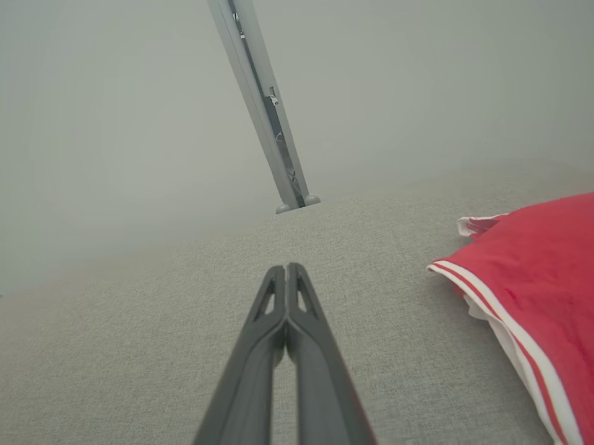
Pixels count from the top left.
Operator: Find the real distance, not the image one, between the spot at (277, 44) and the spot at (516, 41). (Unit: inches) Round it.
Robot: 18 inches.
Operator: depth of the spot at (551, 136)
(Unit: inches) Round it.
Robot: 28 inches.
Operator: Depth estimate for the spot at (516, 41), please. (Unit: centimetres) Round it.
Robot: 61 centimetres.
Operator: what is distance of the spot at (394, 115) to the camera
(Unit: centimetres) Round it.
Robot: 68 centimetres.
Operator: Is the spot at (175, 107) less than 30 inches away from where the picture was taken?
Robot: Yes.
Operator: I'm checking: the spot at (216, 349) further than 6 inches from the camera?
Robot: Yes.
